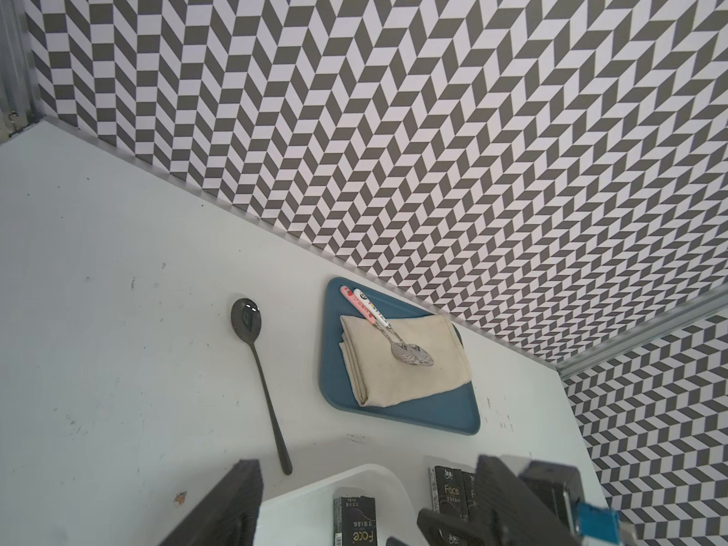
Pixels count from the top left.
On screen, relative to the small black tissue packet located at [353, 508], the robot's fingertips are higher.
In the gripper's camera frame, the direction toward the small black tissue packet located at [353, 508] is down.
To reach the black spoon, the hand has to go left.
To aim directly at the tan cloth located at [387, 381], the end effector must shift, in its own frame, down.
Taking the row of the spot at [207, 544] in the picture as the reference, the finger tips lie above it.
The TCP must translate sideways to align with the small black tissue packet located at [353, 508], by 0.6 cm to the right.
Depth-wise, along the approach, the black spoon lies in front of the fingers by 29.4 cm.
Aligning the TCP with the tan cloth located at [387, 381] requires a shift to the right.
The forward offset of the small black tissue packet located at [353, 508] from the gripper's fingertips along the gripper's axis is 14.0 cm.
